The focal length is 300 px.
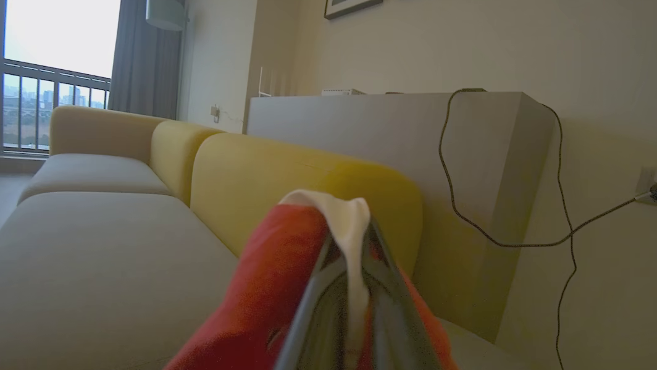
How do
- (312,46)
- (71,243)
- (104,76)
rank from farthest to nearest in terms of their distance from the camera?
(104,76), (312,46), (71,243)

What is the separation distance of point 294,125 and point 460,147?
2.704ft

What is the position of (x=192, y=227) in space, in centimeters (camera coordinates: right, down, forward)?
(-46.0, 14.6, 106.0)

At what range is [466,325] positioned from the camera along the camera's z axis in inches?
27.02

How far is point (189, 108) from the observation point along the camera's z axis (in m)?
2.91

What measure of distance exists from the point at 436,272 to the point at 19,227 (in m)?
1.14

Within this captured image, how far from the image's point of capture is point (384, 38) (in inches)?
52.37

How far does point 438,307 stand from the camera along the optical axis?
0.74 m

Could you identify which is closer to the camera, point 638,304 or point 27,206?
point 638,304

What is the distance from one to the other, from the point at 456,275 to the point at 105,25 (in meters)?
3.94

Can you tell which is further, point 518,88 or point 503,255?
point 518,88

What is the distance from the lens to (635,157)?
0.63 m

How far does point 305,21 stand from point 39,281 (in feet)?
5.84

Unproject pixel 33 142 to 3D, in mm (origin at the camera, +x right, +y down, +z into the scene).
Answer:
(-2816, -401, 2997)

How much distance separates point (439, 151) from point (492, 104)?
0.16 metres

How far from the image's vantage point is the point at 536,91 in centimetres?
82.4

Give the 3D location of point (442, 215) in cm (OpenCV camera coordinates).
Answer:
(29.0, 7.8, 74.5)

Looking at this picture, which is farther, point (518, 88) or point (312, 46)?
point (312, 46)

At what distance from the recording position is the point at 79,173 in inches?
61.89

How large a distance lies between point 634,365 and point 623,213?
1.187 ft

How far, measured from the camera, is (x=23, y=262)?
0.66 meters

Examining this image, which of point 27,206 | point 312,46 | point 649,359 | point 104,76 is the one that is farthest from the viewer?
point 104,76

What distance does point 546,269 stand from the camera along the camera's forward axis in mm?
770
